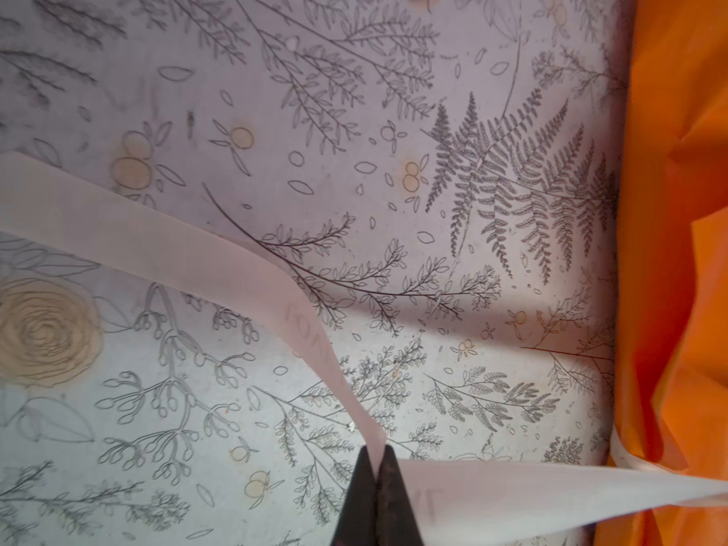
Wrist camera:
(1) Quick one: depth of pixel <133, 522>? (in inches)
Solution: 5.3 inches
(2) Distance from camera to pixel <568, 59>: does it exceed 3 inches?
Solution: Yes
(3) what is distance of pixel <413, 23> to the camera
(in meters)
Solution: 0.146 meters
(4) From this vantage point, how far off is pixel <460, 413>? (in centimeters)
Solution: 18.2 centimeters
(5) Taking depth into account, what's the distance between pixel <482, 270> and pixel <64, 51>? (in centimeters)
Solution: 19.4 centimeters
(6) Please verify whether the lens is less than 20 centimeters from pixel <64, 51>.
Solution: Yes
